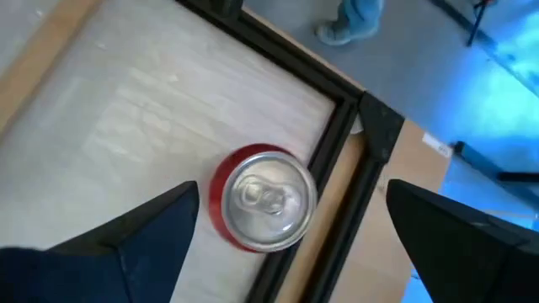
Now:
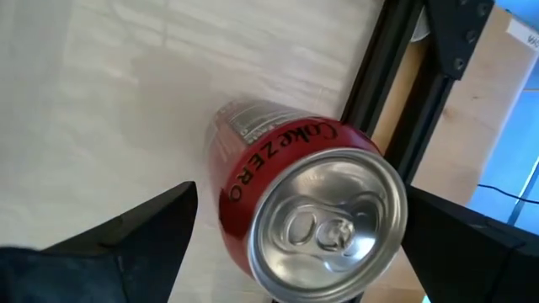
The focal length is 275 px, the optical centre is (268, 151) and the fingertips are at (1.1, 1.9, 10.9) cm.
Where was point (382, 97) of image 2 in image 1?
[330, 169]
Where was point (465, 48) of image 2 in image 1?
[388, 143]
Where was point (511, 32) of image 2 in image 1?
[426, 141]
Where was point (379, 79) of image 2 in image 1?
[327, 153]
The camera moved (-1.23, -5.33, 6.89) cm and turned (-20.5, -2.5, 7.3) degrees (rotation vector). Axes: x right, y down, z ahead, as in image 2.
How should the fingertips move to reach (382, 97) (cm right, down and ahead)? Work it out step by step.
Same point in image 1: (330, 169)
Lens distortion: small
With the camera's turn undone = (330, 169) rotated by (20.5, 2.5, -7.3) degrees = (341, 59)
Parallax in x = 341 - 382 = -41 px
Pixels from centre = 341 - 268 = 73 px
Depth = (focal length × move right - pixels from centre × move ahead) / parallax = (275 × (-1.23) - 73 × 6.89) / (-41) = (-338.25 - 502.97) / (-41) = -841.22 / (-41) = 20.5 cm
Right of the camera = (x - centre x) × depth / focal length = (382 - 268) × 20.5 / 275 = 8.5 cm
Down from the camera = (y - centre y) × depth / focal length = (97 - 151) × 20.5 / 275 = -4.0 cm
Offset = (right, down, depth) - fingertips = (8.5, -4.0, 20.5) - (1.1, 1.9, 10.9) = (7.4, -5.9, 9.6) cm
Between the fingers? no
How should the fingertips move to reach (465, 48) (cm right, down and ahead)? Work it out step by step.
Same point in image 1: (388, 143)
Lens distortion: small
With the camera's turn undone = (388, 143) rotated by (20.5, 2.5, -7.3) degrees = (406, 19)
Parallax in x = 406 - 465 = -59 px
Pixels from centre = 406 - 268 = 138 px
Depth = (focal length × move right - pixels from centre × move ahead) / parallax = (275 × (-1.23) - 138 × 6.89) / (-59) = (-338.25 - 950.82) / (-59) = -1289.07 / (-59) = 21.8 cm
Right of the camera ≈ 15.8 cm
Down from the camera ≈ -8.3 cm
Offset = (right, down, depth) - fingertips = (15.8, -8.3, 21.8) - (1.1, 1.9, 10.9) = (14.7, -10.2, 10.9) cm
Between the fingers? no
